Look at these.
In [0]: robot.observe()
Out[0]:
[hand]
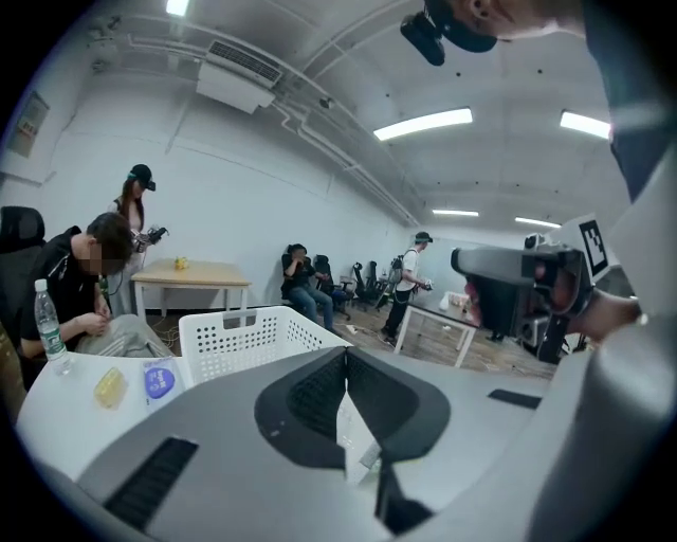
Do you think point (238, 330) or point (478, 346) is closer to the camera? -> point (238, 330)
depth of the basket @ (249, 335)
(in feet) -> about 1.1 ft
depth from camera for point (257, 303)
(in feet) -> about 7.7 ft
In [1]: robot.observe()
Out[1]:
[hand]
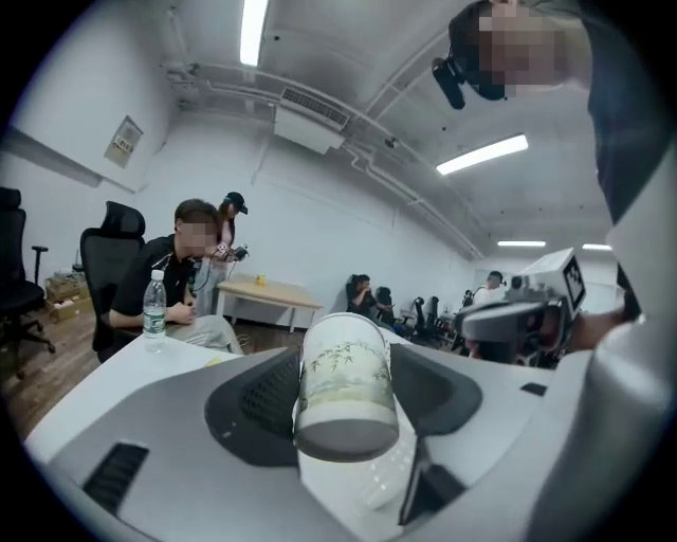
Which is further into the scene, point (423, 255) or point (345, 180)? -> point (423, 255)
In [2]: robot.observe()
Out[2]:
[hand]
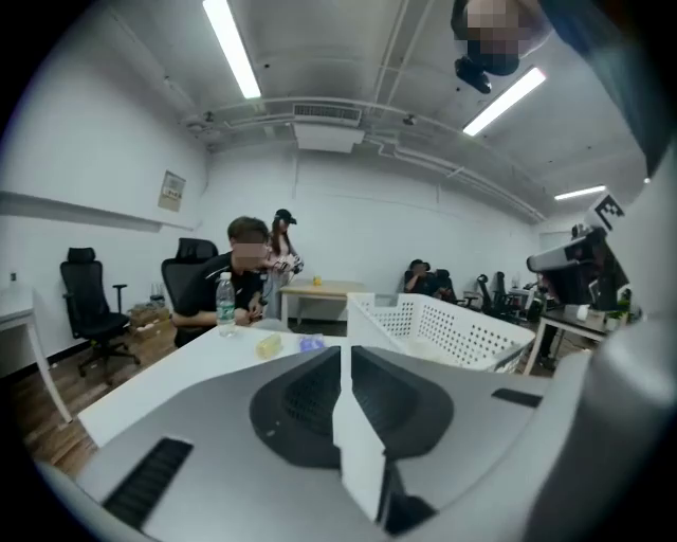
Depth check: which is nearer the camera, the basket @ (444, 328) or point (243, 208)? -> the basket @ (444, 328)
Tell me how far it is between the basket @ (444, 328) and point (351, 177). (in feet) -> about 9.0 ft
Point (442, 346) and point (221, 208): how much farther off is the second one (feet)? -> about 6.3 ft
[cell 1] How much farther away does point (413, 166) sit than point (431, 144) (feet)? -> about 1.3 ft
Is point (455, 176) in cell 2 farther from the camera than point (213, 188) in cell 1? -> yep
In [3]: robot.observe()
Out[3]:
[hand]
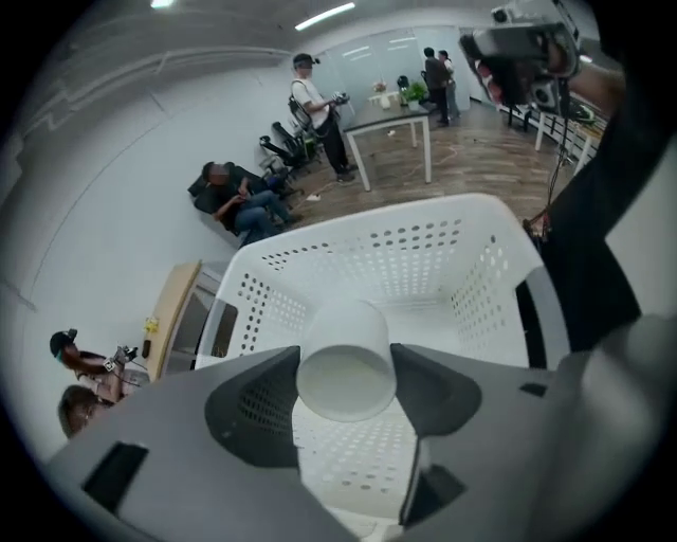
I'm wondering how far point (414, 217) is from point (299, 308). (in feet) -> about 1.0 ft
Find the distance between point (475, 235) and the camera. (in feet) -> about 0.5 ft
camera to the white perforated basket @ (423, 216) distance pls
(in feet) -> about 0.5 ft
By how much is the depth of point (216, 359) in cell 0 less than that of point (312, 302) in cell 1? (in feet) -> 4.5 ft
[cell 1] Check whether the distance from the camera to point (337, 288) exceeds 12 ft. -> nope
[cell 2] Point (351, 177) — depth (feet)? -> about 8.2 ft
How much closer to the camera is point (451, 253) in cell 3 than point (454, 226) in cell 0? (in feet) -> 14.5 ft
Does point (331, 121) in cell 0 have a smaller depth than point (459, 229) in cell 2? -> yep
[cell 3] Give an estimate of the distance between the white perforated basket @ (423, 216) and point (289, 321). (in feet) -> about 1.0 ft
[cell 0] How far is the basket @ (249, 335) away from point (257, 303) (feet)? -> about 7.7 ft
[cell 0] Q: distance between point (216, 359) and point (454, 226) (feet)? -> about 20.1 ft
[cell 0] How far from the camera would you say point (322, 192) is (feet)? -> about 9.2 ft
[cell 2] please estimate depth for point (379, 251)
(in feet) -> about 8.5 ft
